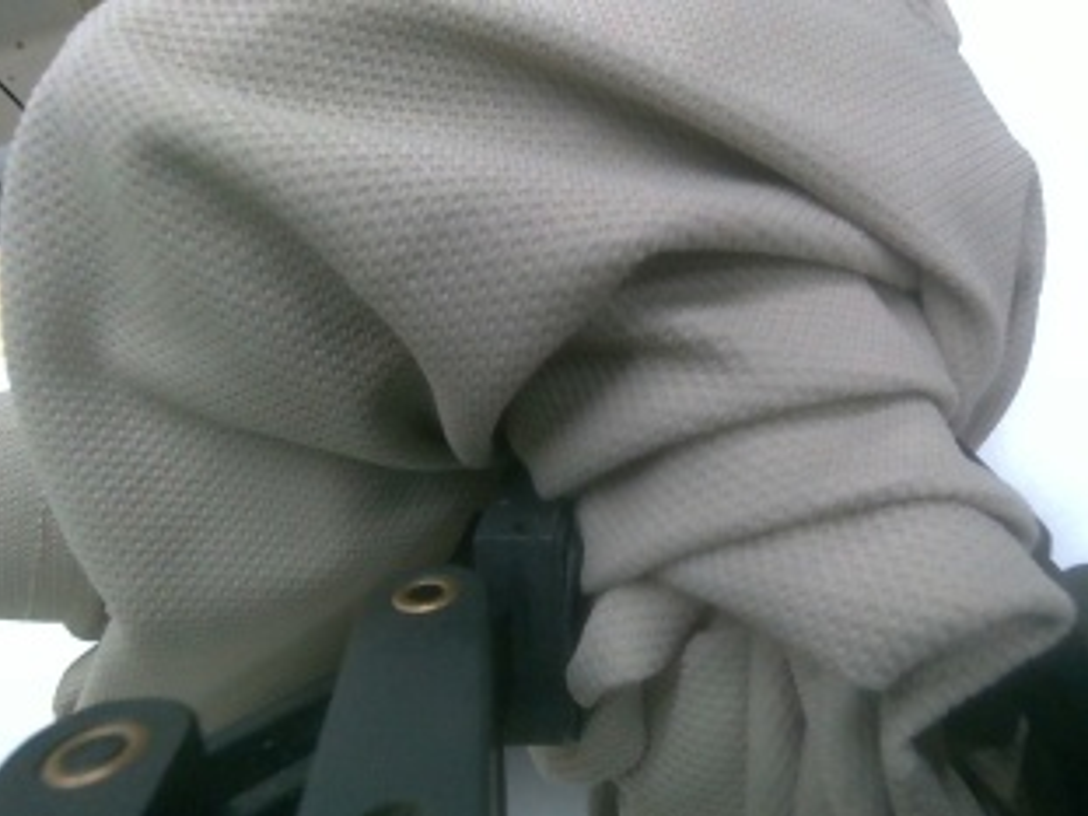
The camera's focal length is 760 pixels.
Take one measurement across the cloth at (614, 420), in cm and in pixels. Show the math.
Physical span ≈ 10.4 cm
Edges: (19, 420), (995, 420)
Span in the image = 995 - 19 = 976 px
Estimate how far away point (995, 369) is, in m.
0.084
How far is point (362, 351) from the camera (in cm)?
7.2
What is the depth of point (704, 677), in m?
0.077
